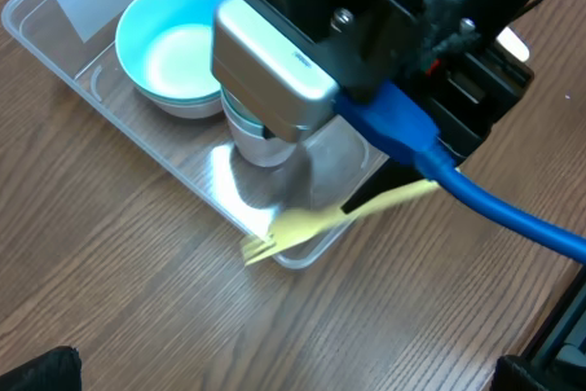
on the wrist cam picture how far up or down is the blue bowl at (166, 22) from where the fingers aim
Use cm. Answer in JSON. Count up as positive. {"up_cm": 6.5}
In the image from the wrist camera, what shift lines the gripper up on the container at (60, 20)? Use cm. Answer in JSON. Use signs: + is right and up. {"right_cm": -20.0, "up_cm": 6.9}
Does the blue bowl appear on the left or right relative to the tool tip? Answer in JSON. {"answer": "left"}
